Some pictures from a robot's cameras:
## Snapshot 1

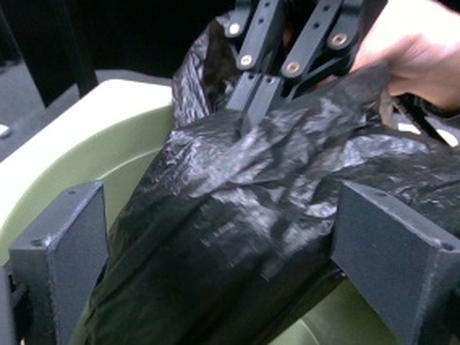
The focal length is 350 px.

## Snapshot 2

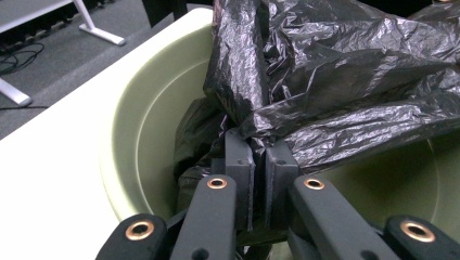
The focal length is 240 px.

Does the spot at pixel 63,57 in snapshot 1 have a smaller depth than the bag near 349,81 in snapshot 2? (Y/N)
N
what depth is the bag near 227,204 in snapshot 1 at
Roughly 123 millimeters
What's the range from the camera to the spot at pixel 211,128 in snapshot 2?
Roughly 157 millimeters
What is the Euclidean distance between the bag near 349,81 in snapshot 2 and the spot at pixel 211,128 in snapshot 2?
Roughly 86 millimeters
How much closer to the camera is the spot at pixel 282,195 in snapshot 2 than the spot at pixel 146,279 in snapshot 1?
49 millimeters
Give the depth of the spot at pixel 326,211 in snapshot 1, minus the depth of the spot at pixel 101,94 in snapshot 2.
-325 millimeters
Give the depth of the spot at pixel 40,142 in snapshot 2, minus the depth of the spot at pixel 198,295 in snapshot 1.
257 millimeters
